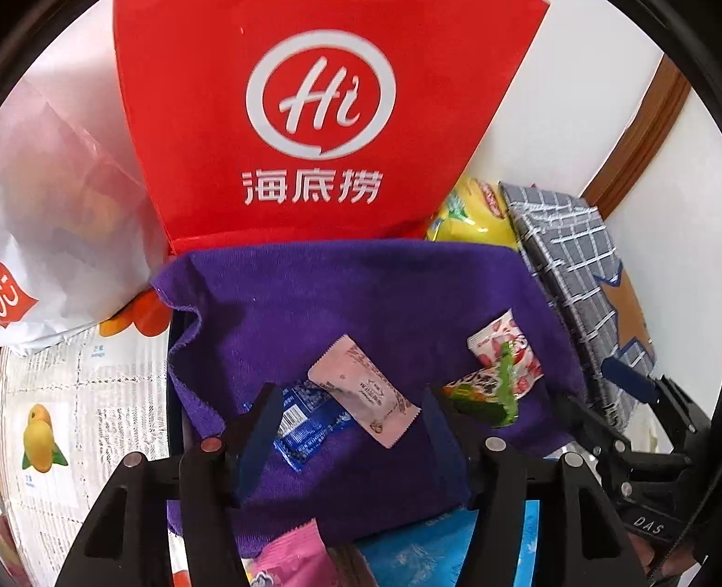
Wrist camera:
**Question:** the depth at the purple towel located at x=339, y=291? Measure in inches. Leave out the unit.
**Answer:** 9

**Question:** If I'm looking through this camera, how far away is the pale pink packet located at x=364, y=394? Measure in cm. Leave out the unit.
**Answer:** 17

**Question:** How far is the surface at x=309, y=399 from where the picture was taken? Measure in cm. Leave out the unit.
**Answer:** 17

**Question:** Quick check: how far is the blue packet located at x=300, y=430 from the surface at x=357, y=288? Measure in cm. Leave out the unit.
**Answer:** 13

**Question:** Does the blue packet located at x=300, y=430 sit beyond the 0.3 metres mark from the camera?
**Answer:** no

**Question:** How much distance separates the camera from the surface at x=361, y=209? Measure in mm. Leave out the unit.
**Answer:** 208

